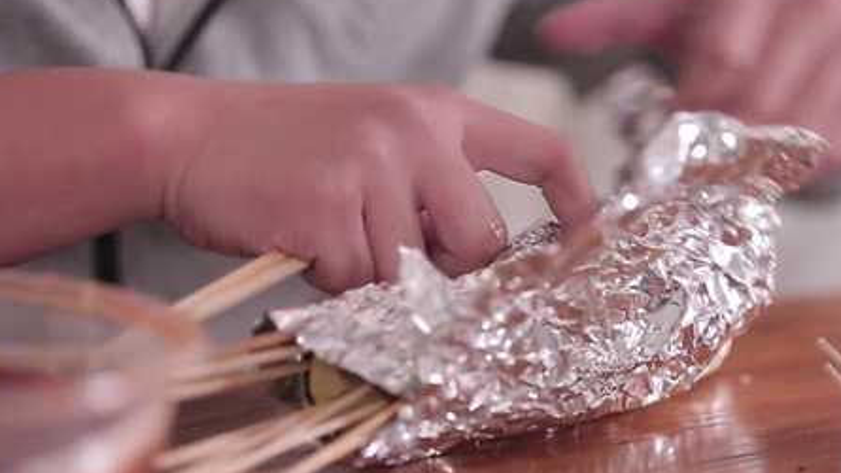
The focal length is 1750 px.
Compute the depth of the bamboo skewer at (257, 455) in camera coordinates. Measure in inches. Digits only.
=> 22.9
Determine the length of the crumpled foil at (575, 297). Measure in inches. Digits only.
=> 7.9
